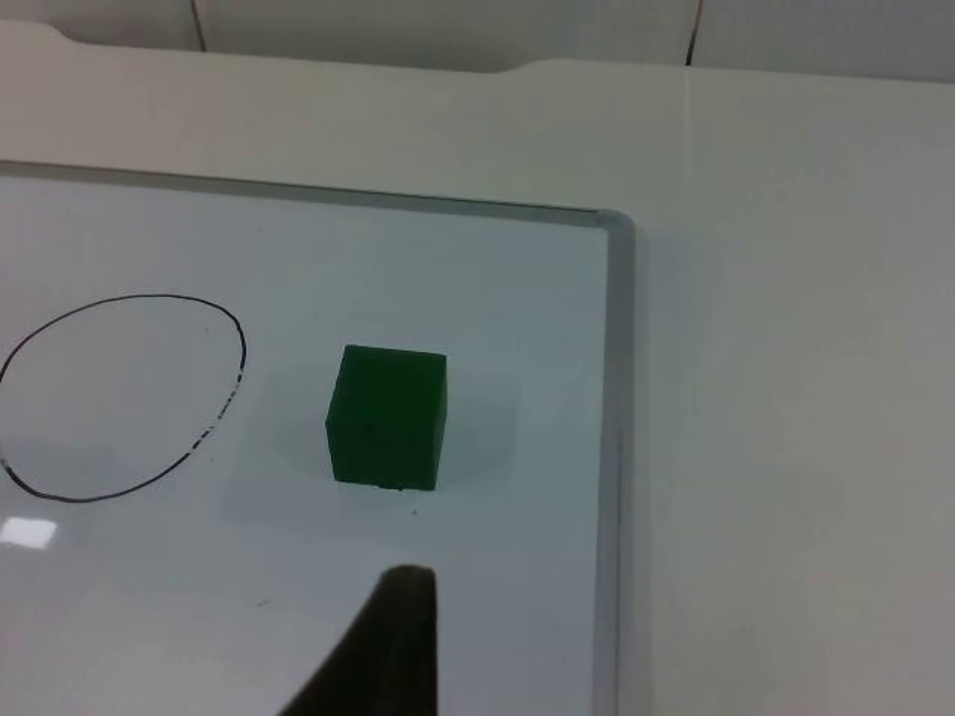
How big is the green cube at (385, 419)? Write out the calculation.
True size ≈ 6.7 cm
Edges: (378, 485), (393, 349)
Size in the image = √((393 − 378)² + (485 − 349)²) = 137 px
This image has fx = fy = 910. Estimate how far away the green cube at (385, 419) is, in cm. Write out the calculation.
Depth = focal length × true size ÷ size in the image = 910 × 6.7 ÷ 137 = 44.5 cm
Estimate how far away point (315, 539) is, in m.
0.43
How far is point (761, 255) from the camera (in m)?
0.56
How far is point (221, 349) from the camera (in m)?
0.50
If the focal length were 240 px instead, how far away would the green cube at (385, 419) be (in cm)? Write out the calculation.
Depth = focal length × true size ÷ size in the image = 240 × 6.7 ÷ 137 = 11.7 cm
